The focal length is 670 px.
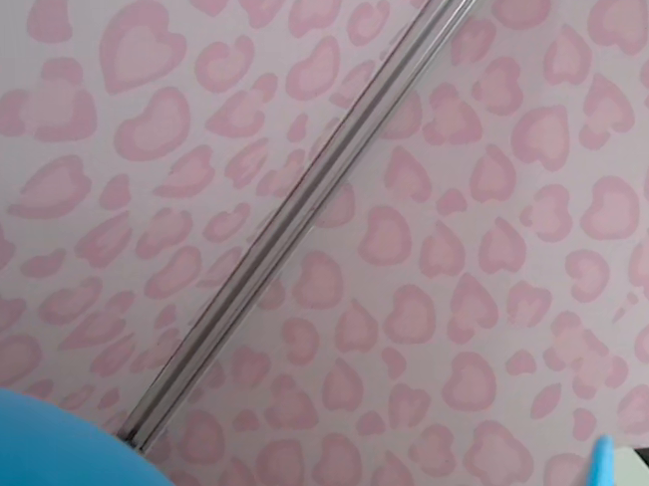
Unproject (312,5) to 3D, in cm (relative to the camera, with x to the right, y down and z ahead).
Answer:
(0.0, -20.9, 71.0)

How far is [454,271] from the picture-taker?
82.8 cm

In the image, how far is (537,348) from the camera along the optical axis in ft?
2.544

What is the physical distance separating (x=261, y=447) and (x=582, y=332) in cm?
45.3

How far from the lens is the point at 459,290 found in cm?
82.5

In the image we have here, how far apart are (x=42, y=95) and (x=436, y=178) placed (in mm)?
413

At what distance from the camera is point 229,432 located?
3.152 feet

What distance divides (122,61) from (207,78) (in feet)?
0.281

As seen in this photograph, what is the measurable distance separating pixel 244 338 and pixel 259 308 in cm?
4.4

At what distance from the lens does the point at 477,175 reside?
81.8 cm

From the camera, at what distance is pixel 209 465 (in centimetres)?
97.2

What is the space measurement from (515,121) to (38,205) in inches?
18.94

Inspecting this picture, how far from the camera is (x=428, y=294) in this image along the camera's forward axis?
84.3cm

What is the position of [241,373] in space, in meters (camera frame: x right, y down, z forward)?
(-0.099, 0.167, 0.956)

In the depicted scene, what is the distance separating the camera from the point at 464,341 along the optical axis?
32.24 inches

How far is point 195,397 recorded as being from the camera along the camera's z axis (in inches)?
38.80

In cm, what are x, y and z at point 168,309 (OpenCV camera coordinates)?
(-16.7, 7.9, 88.5)

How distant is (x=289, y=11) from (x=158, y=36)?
130 millimetres

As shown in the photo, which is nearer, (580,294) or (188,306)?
(580,294)
